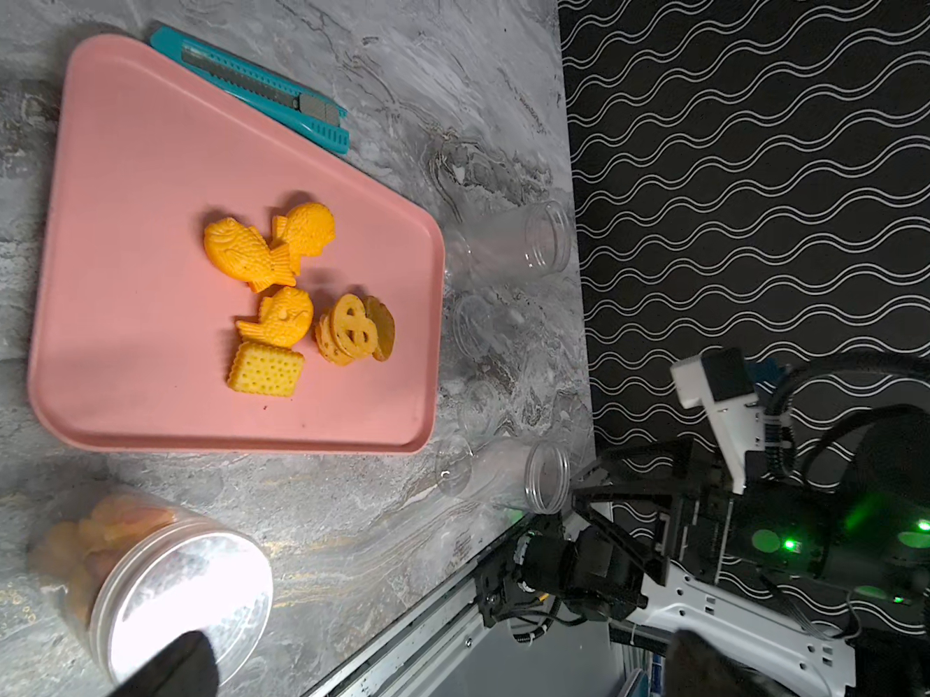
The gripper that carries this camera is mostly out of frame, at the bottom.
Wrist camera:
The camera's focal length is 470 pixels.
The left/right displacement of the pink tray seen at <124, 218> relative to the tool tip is 18 centimetres to the left.
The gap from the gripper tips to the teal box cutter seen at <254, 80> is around 36 centimetres.
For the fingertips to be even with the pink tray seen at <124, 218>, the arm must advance 22 centimetres.
